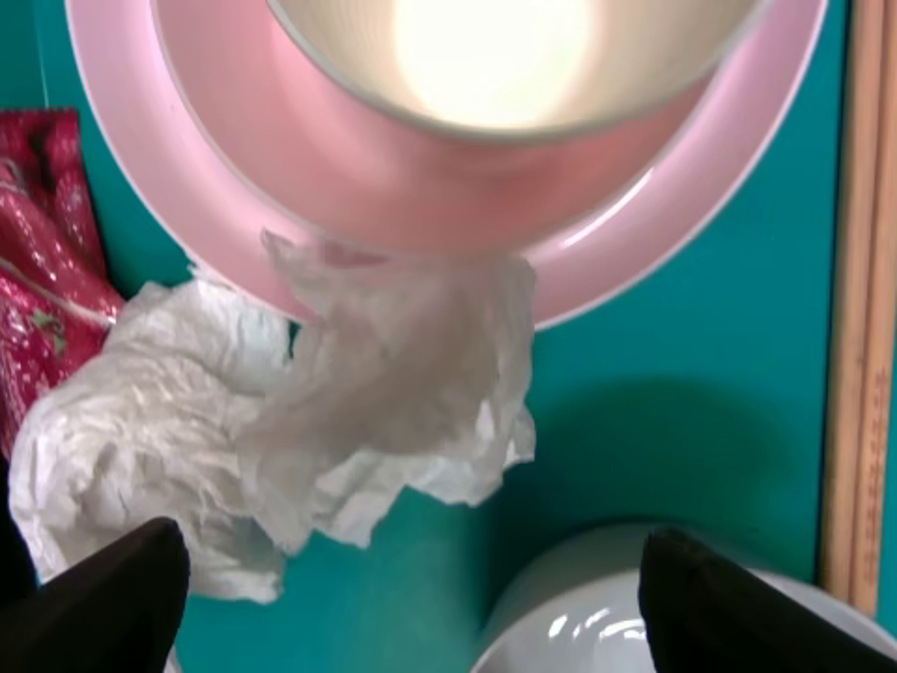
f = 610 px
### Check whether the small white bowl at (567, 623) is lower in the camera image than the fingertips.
Yes

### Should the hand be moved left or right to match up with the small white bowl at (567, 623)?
Right

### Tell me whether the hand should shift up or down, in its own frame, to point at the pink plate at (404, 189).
Up

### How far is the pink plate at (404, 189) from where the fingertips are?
Roughly 9.8 cm

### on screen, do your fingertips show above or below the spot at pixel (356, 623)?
Above

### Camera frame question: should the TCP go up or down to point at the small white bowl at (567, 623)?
Down

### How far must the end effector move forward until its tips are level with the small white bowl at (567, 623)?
Roughly 5.0 cm

